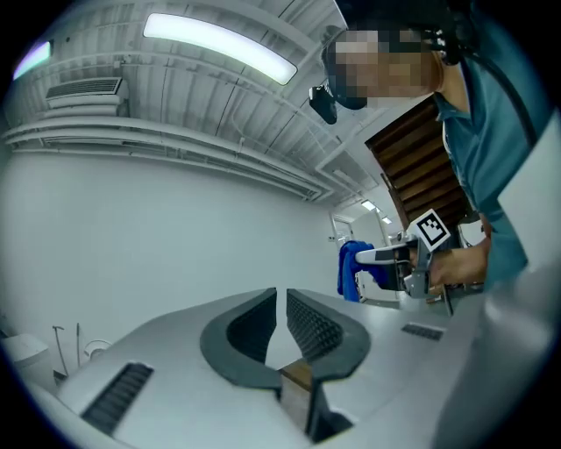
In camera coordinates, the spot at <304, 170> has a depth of 2.27m.
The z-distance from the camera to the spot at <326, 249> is 2.30m.
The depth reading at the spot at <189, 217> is 1.26m.
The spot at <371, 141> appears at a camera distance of 1.64m.
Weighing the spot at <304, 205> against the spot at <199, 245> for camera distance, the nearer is the spot at <199, 245>.
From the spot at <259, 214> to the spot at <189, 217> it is 0.86m.
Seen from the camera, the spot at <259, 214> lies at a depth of 1.78m.
